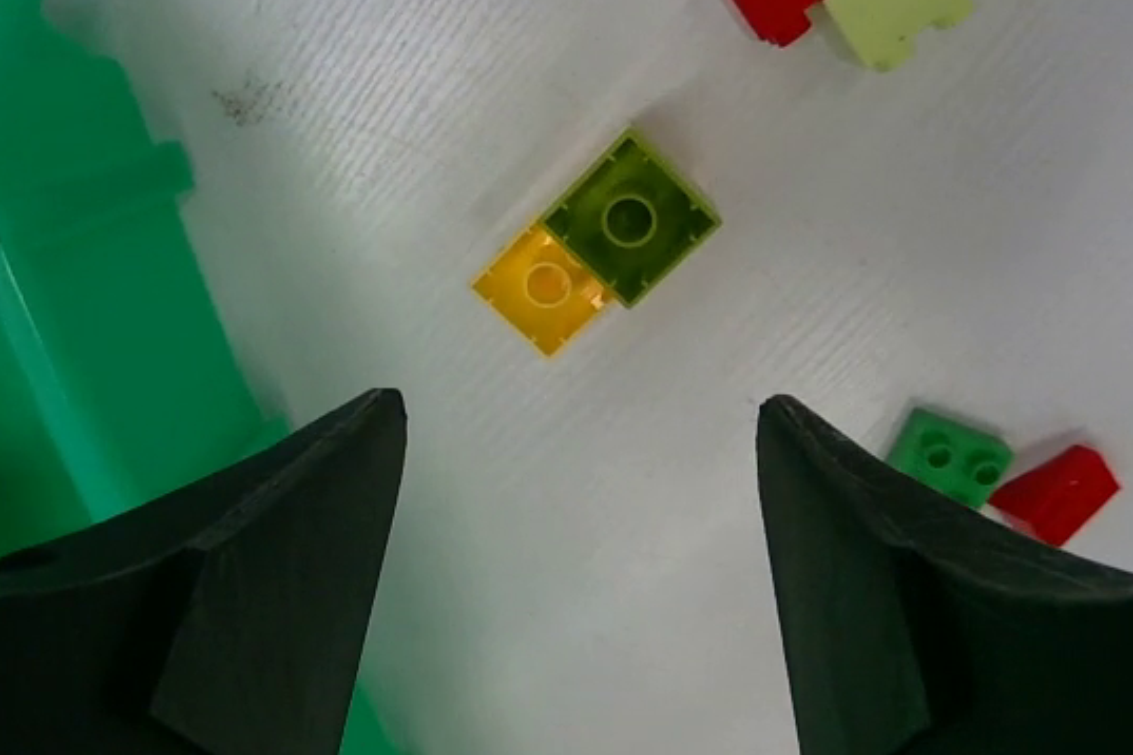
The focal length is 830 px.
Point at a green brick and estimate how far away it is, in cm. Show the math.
Location: (629, 218)
Edge pixels: (584, 173), (677, 262)
Size in the image = sqrt((677 - 584)^2 + (262 - 173)^2) = 129 px
Physical size: about 3.1 cm
Depth = focal length * physical size / size in the image = 830 * 3.1 / 129 = 19.9 cm
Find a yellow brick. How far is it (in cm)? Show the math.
Location: (536, 283)
Edge pixels: (503, 252), (579, 328)
Size in the image = sqrt((579 - 503)^2 + (328 - 252)^2) = 107 px
Physical size: about 2.9 cm
Depth = focal length * physical size / size in the image = 830 * 2.9 / 107 = 22.5 cm
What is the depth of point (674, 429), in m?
0.260
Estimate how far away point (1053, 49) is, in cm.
21.6
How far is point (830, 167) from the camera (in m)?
0.230
